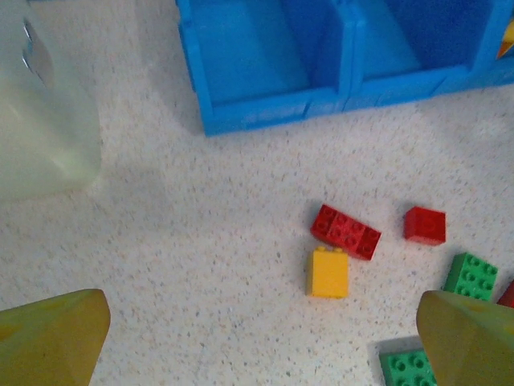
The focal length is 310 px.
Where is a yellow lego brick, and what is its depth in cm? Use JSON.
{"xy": [327, 267], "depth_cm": 28.1}
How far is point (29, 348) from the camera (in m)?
0.064
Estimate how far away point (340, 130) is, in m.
0.368
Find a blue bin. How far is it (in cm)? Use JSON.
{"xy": [271, 62], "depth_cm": 39.7}
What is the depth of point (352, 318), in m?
0.293
